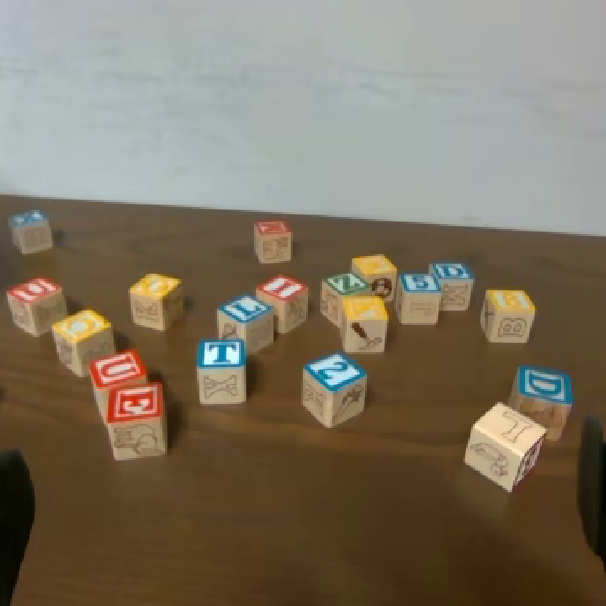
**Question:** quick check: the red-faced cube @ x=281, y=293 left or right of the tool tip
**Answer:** left

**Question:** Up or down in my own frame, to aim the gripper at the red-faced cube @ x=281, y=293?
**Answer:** down

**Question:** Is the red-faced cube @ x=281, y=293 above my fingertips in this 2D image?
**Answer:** yes

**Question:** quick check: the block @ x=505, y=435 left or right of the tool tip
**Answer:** right

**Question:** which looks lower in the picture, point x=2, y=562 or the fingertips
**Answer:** point x=2, y=562

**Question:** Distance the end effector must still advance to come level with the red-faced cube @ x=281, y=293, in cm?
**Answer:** 30.8

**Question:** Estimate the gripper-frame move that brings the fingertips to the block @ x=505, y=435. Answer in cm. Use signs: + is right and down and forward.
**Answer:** (11.1, 12.0, 17.0)

